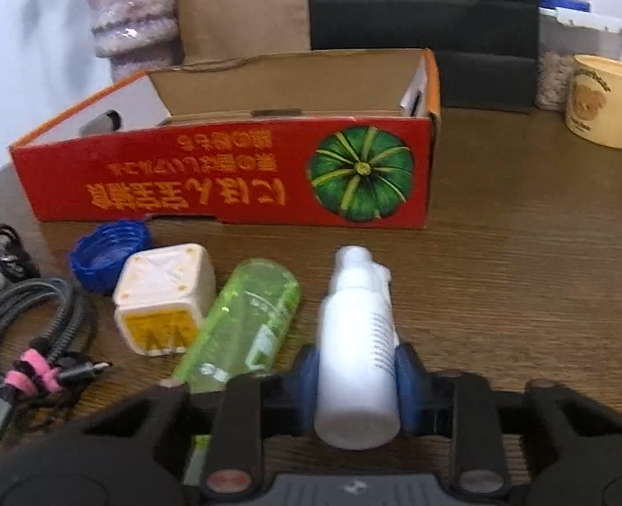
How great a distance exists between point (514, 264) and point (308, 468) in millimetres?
153

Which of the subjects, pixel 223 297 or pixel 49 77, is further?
pixel 49 77

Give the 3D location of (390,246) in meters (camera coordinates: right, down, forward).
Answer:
(0.045, -0.004, 0.240)

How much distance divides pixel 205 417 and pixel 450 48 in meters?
0.446

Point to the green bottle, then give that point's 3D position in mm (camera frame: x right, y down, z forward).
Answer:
(241,322), at (-27, 27, 164)

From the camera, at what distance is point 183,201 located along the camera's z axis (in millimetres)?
273

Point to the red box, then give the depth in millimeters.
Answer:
(241, 183), 255 millimeters

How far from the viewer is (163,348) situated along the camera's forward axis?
0.185 m

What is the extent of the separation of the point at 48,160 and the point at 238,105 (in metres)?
0.241

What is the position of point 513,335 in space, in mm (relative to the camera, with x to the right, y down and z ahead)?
(91, 38, 176)

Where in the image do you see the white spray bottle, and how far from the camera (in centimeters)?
[356, 345], 12.8 centimeters

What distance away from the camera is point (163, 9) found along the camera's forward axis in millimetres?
509

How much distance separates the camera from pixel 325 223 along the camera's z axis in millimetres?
260

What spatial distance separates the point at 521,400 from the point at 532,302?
0.122 m

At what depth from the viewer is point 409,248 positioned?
237 millimetres

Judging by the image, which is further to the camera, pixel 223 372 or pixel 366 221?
pixel 366 221

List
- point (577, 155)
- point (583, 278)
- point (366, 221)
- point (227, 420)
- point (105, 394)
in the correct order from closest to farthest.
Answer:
point (227, 420) → point (105, 394) → point (583, 278) → point (366, 221) → point (577, 155)

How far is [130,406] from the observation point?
8.0cm

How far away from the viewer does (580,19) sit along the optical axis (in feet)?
1.114

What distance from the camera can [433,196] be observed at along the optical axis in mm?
282
